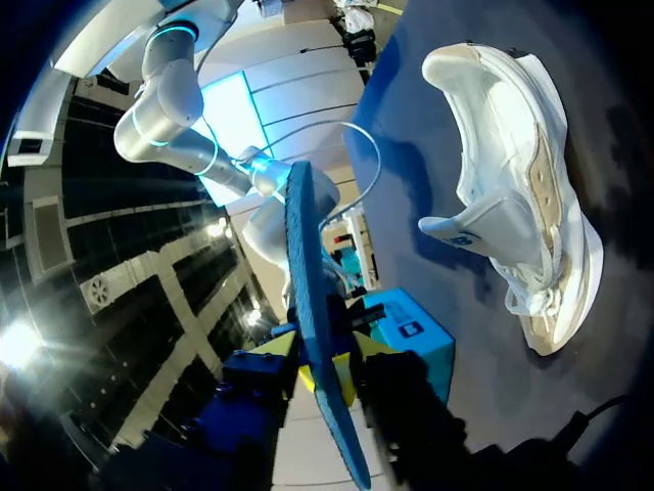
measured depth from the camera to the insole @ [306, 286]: 0.08 m.
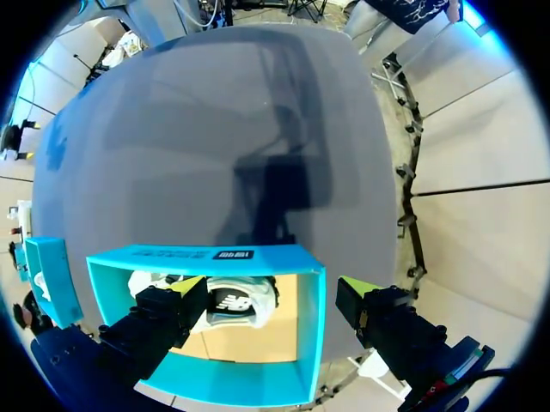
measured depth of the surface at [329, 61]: 0.34 m.
